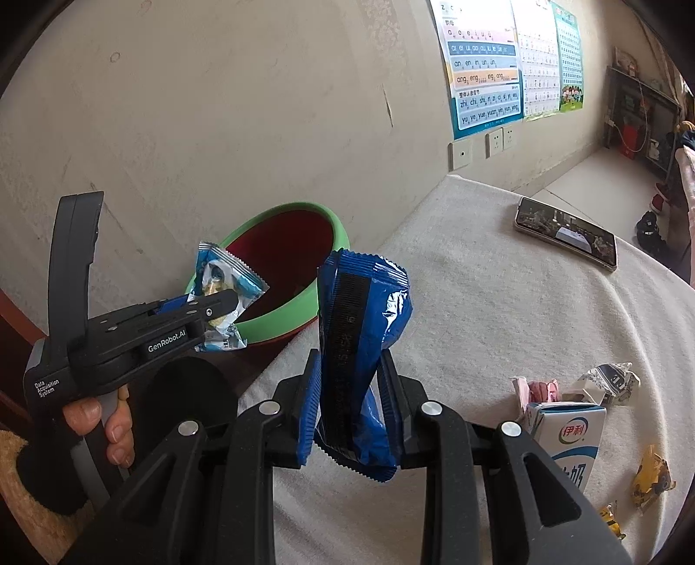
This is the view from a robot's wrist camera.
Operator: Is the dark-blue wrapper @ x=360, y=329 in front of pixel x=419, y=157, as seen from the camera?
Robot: yes
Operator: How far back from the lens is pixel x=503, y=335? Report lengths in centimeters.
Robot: 21.7 cm
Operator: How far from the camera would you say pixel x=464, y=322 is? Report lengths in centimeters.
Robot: 23.7 cm
